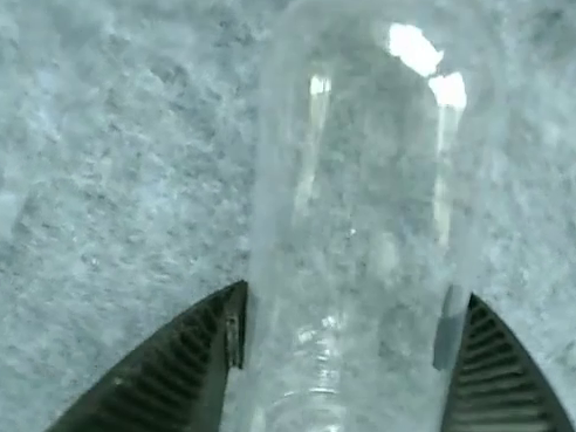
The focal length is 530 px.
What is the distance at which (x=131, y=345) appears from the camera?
128mm

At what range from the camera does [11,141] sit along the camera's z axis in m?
0.11

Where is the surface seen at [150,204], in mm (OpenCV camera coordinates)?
(-31, -3, 118)

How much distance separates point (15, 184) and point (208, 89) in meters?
0.05

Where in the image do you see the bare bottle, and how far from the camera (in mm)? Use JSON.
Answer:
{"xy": [361, 153], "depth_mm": 107}

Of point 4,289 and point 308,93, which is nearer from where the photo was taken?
point 308,93

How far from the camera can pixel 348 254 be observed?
115 mm

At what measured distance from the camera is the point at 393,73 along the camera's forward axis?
0.10 m

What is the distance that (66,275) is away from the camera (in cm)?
12.3

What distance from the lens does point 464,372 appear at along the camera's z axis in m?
0.10

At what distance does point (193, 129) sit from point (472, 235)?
2.61 inches

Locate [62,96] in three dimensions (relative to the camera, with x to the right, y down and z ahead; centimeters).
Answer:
(-4.7, -2.5, 11.0)

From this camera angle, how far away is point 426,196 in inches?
4.36

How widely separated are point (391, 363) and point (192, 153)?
6.7cm

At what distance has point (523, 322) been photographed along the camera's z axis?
12.9cm

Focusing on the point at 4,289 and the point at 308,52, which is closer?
the point at 308,52
